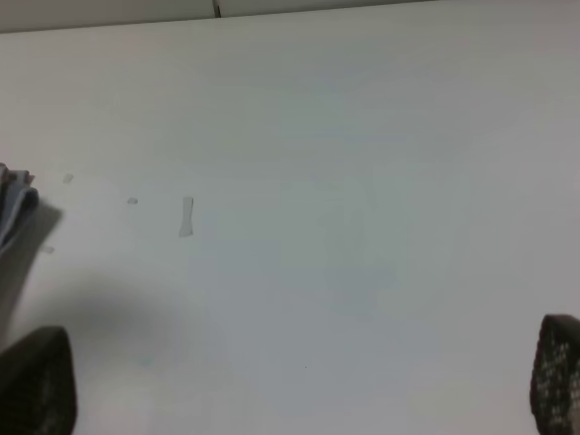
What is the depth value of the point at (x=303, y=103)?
56.5 cm
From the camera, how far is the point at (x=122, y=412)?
38.0 cm
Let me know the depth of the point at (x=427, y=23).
64.0 cm
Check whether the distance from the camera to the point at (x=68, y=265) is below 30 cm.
No
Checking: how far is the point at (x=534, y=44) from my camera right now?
60.7 cm
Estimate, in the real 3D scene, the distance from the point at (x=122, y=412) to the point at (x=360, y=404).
14.8 cm
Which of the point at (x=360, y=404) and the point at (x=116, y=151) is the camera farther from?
The point at (x=116, y=151)
